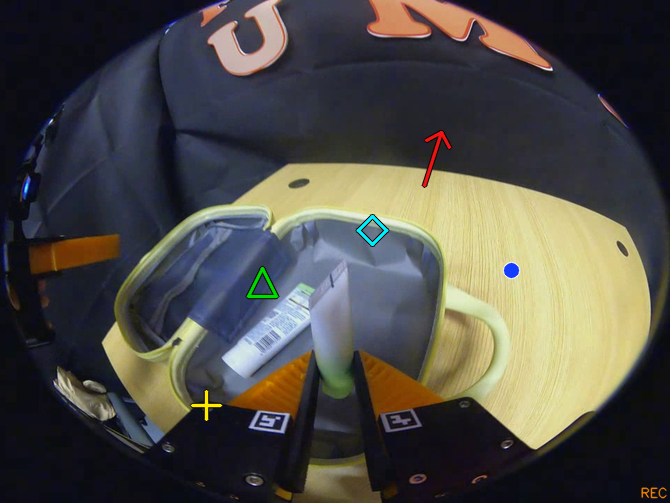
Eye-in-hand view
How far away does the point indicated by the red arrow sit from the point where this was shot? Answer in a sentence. The point indicated by the red arrow appears at a camera distance of 34.9 centimetres.
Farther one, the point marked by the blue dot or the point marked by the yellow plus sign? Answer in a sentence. In this photo, of the point marked by the blue dot and the point marked by the yellow plus sign, the more distant one is the point marked by the blue dot.
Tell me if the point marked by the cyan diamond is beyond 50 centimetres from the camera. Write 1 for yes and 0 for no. 0
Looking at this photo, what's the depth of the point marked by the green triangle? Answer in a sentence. The z-distance from the camera to the point marked by the green triangle is 24.0 centimetres.
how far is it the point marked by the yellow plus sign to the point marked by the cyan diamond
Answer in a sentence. The vector from the point marked by the yellow plus sign to the point marked by the cyan diamond has a length of 24.1 centimetres.
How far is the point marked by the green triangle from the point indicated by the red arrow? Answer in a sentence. From the point marked by the green triangle to the point indicated by the red arrow it is 43.8 centimetres.
